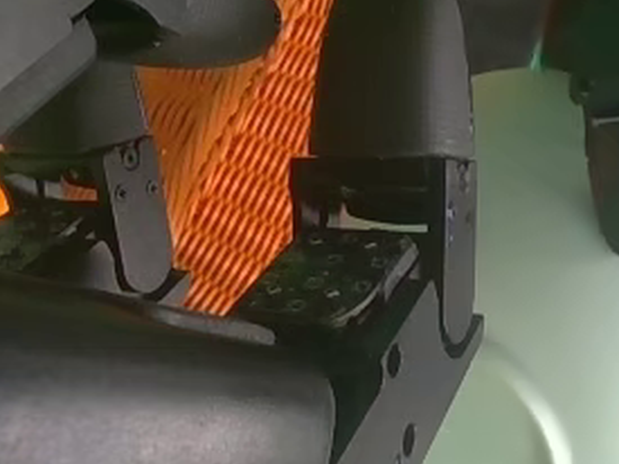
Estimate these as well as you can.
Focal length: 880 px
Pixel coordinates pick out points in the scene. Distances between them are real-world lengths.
[INFO] straight-line distance pixel [507, 305] to pixel [557, 122]: 71 millimetres.
[INFO] dist pixel [478, 3] to pixel [512, 59]: 90 millimetres.
[INFO] direct distance pixel [518, 172]–pixel [597, 366]: 72 millimetres.
[INFO] pixel [557, 122] range from camera: 315 millimetres.
[INFO] depth at pixel [298, 109]: 521 millimetres.
[INFO] more remote of pixel [518, 172] and pixel [478, 3]: Pixel [478, 3].
